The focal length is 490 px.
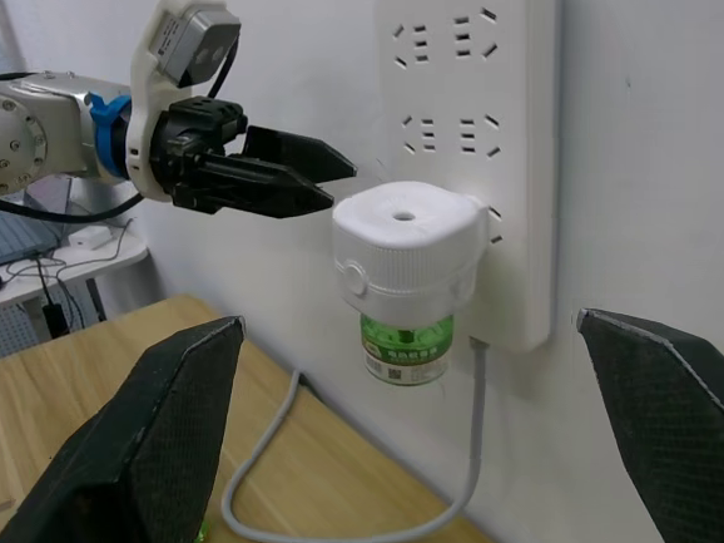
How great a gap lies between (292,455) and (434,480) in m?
0.124

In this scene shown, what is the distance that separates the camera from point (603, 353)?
0.095 metres

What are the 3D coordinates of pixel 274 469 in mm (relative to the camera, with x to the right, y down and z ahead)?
(-74, 169, 414)

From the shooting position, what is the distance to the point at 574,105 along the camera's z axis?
218 millimetres

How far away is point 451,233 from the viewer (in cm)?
19.5

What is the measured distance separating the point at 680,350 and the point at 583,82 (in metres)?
0.175

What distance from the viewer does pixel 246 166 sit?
10.42 inches

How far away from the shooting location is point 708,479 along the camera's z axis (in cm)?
6.4

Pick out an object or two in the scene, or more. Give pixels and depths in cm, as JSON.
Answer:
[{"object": "green-labelled liquid bottle", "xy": [406, 347], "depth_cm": 21.9}]

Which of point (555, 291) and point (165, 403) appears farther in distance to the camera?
point (555, 291)

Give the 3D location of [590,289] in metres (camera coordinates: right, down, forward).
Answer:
(0.114, 0.009, 0.240)

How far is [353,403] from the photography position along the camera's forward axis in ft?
1.581

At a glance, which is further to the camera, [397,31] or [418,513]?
[418,513]

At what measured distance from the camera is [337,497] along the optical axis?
388 mm

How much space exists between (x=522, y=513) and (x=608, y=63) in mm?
290

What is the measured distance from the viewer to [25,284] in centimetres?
86.7

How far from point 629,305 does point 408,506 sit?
0.241 m

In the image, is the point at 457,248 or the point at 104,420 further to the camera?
the point at 457,248
